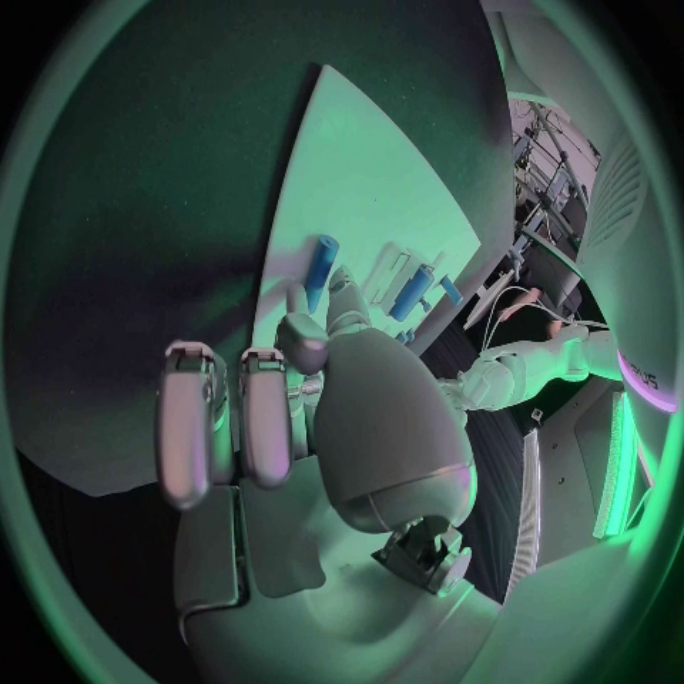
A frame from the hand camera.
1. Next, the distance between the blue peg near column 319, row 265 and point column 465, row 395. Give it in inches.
15.0
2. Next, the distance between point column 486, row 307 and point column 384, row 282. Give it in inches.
67.1
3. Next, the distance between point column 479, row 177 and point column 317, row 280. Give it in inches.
8.7
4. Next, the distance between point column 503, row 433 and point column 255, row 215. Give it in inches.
101.9
